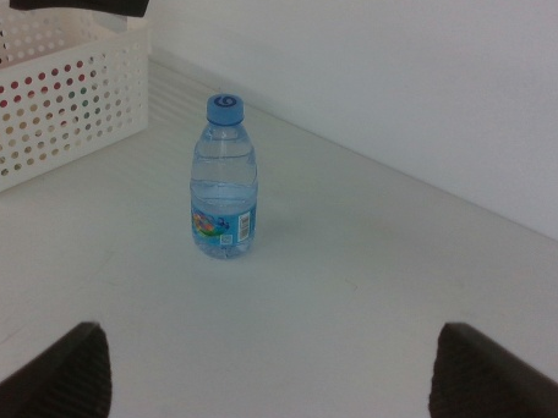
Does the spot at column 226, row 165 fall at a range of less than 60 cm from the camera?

yes

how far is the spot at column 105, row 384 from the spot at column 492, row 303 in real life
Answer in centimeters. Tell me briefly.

approx 49.1 cm

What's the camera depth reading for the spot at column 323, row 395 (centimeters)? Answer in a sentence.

It's roughly 44.8 cm from the lens.

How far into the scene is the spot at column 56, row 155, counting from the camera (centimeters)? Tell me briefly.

Close to 62.9 cm.

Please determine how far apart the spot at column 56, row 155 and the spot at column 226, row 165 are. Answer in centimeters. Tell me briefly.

Straight line: 25.2 cm.

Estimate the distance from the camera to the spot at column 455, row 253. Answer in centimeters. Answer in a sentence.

Its depth is about 59.1 cm.

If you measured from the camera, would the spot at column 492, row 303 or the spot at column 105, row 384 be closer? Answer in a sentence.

That would be the spot at column 105, row 384.

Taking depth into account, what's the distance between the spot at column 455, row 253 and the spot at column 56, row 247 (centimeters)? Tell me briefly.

Roughly 41.2 cm in a straight line.

